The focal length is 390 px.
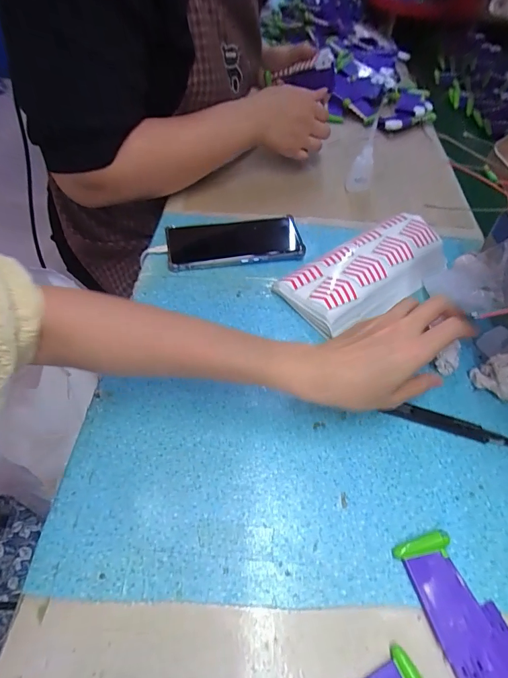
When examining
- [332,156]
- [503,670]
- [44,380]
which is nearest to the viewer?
[503,670]

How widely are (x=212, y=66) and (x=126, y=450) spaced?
488 millimetres

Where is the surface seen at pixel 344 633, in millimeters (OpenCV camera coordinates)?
(61, 199, 262)

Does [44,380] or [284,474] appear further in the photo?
[44,380]

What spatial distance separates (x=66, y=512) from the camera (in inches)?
11.67

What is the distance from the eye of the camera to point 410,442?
34.8 centimetres

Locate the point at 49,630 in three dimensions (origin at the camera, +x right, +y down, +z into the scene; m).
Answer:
(-0.134, 0.191, 0.253)

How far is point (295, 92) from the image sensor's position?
515mm

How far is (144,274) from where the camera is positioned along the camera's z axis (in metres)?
0.455

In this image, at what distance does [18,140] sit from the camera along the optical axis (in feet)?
5.670

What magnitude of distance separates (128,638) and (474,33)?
4.440ft

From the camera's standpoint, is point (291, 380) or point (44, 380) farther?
point (44, 380)

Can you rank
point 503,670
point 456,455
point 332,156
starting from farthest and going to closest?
point 332,156, point 456,455, point 503,670

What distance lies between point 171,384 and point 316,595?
0.209m

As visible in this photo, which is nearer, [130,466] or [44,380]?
[130,466]

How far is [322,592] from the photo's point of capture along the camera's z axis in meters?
0.275

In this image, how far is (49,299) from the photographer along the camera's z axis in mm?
284

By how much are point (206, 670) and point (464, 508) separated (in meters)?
0.225

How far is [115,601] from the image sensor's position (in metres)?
0.265

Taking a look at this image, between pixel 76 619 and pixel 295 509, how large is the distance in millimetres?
167

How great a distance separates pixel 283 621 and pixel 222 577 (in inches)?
1.97

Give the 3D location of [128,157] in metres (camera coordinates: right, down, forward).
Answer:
(-0.152, -0.220, 0.471)

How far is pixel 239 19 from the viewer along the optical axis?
1.768ft
